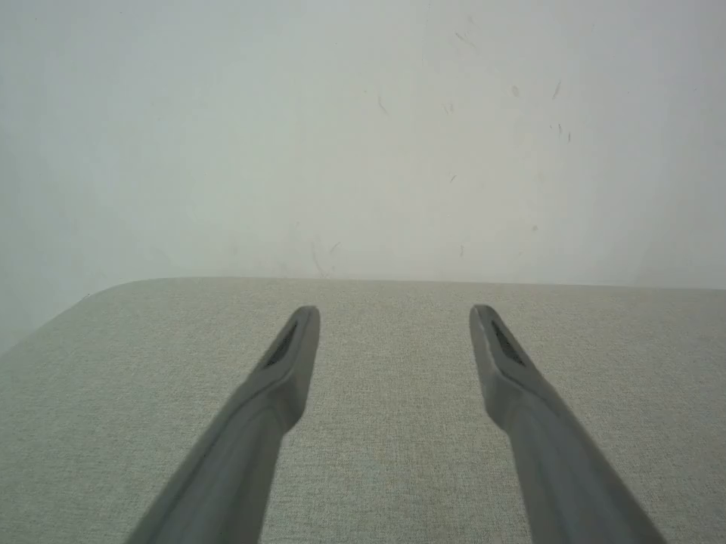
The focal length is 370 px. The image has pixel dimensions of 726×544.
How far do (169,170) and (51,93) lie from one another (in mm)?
209

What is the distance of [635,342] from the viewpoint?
34.5 cm

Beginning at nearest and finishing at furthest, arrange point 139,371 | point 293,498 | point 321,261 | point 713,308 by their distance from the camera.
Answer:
point 293,498, point 139,371, point 713,308, point 321,261

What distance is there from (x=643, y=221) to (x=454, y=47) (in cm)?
44.8

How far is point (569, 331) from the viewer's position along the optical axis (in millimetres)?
372

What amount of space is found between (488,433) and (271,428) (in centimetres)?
22.6

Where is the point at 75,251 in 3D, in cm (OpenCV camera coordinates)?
(-54.3, -3.7, 75.6)

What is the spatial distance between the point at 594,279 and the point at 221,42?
75.2 cm

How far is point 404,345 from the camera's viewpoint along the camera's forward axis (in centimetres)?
35.7

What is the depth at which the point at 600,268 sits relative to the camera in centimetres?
65.6

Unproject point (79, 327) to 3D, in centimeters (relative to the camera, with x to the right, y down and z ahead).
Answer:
(-31.7, 6.3, 44.3)

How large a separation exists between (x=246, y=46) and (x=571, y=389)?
2.073ft

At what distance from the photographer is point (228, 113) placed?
62.6 centimetres

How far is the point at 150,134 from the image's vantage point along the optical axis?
0.65m

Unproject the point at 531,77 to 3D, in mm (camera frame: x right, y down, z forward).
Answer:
(258, -301, 550)

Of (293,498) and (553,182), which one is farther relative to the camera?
(553,182)

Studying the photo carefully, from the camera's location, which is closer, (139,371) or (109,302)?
(139,371)

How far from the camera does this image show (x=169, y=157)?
2.181 feet

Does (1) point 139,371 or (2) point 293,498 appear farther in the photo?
(1) point 139,371

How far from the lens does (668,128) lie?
1.803 ft

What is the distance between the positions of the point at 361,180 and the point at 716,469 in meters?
0.57

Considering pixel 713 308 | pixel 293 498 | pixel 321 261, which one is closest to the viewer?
pixel 293 498

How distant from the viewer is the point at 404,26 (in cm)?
54.7
